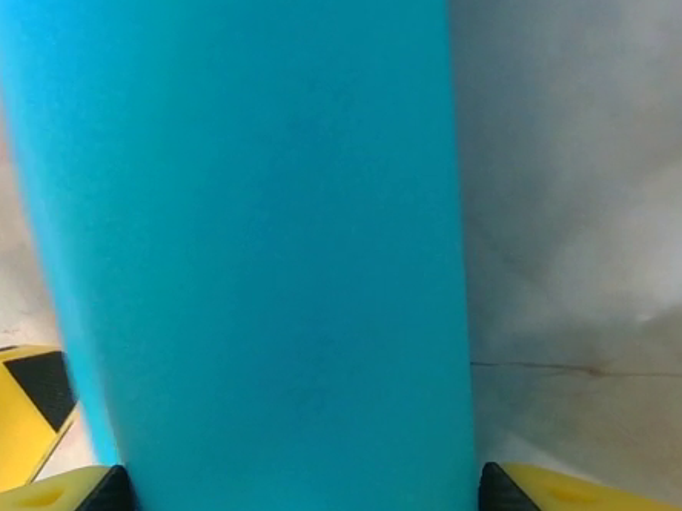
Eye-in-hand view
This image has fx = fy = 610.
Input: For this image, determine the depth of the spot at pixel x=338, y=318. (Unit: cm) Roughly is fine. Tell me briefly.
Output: Roughly 7 cm from the viewpoint.
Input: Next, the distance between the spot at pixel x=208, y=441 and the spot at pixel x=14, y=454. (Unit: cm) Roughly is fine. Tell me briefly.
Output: Just about 15 cm.
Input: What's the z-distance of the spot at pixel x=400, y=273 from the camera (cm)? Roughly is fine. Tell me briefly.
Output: 7 cm or so.
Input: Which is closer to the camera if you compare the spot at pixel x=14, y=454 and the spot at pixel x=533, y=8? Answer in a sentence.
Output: That would be the spot at pixel x=533, y=8.
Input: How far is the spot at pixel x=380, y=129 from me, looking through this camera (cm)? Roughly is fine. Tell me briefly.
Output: 7 cm, roughly.
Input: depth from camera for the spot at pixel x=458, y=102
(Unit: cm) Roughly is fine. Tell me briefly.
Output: Maybe 9 cm.
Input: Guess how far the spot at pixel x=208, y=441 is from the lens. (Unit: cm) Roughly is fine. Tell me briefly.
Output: 7 cm, roughly.
